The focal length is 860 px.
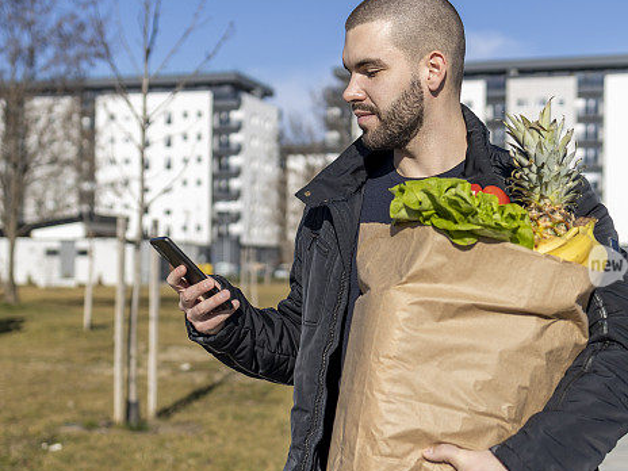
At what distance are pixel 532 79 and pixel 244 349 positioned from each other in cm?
8131

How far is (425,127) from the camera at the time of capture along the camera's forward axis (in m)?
2.23

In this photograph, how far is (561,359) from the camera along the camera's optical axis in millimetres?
1707

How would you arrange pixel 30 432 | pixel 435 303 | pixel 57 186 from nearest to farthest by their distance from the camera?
pixel 435 303
pixel 30 432
pixel 57 186

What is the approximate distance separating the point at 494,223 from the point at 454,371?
30cm

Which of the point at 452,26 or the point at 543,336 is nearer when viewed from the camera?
the point at 543,336

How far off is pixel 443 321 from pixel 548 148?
506 millimetres

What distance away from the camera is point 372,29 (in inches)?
82.6

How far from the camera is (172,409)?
11.2 metres

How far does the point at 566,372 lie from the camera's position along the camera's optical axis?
1749 millimetres

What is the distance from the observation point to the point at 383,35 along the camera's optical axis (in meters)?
2.09

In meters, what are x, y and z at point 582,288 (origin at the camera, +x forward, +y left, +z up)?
(1.67, -0.53, -0.11)

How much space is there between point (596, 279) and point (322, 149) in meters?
37.0

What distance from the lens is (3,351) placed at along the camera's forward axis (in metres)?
16.9

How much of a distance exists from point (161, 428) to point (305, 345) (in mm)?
8102

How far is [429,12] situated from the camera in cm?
211

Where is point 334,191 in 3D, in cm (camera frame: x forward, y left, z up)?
(235, -6, 12)

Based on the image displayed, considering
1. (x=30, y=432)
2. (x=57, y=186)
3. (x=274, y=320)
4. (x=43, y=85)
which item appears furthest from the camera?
(x=57, y=186)

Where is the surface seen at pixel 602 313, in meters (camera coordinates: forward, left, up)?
(1.76, -0.60, -0.16)

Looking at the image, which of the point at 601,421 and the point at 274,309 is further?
the point at 274,309

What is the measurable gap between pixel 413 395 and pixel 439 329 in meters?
0.14

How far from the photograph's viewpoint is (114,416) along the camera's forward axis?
10106 millimetres

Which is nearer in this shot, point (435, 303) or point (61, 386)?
point (435, 303)
